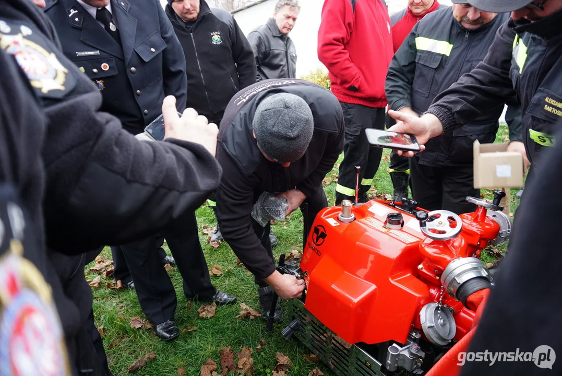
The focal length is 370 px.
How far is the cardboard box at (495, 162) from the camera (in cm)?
164.9
